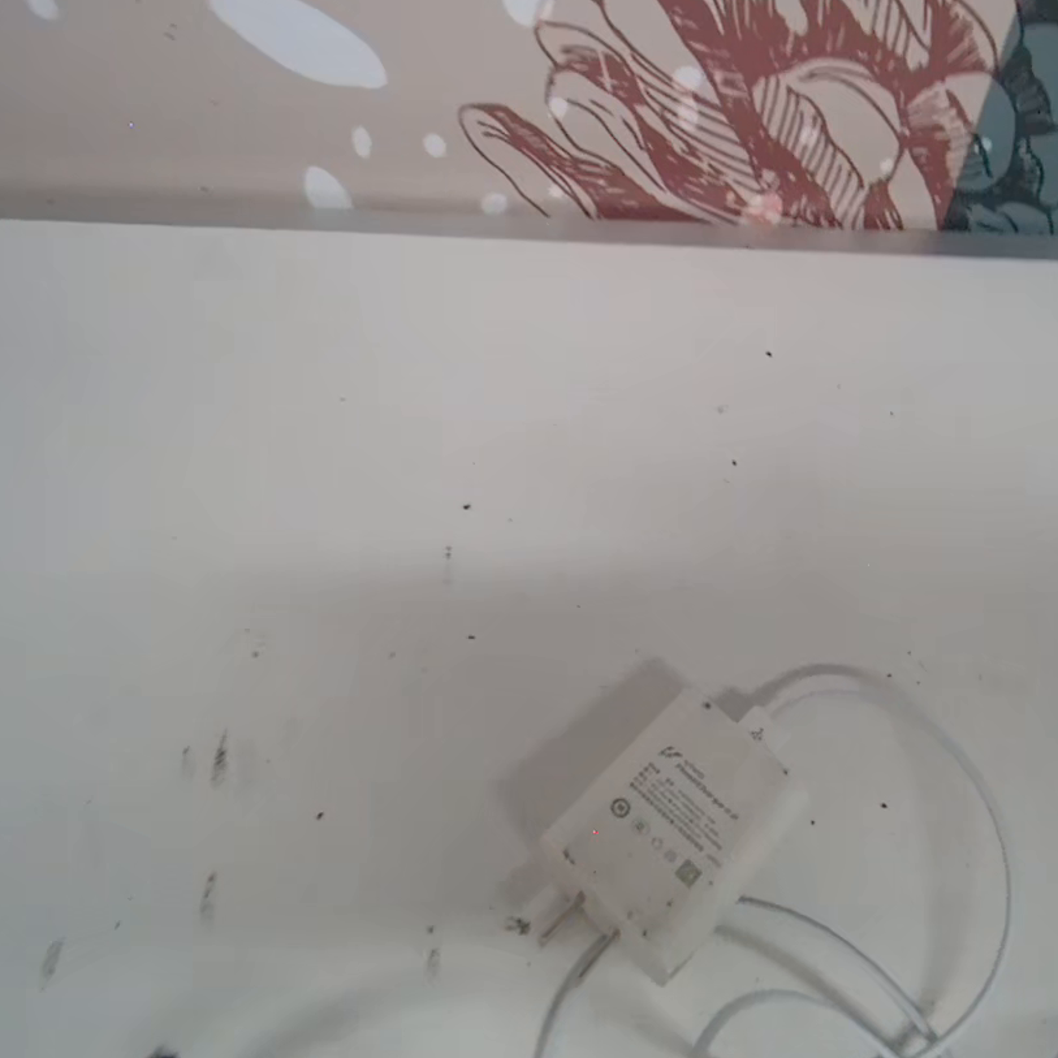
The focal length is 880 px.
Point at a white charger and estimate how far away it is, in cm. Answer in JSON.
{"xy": [656, 853], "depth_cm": 22.2}
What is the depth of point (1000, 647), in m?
0.285
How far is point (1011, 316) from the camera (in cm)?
35.6
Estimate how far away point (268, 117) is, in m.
0.367
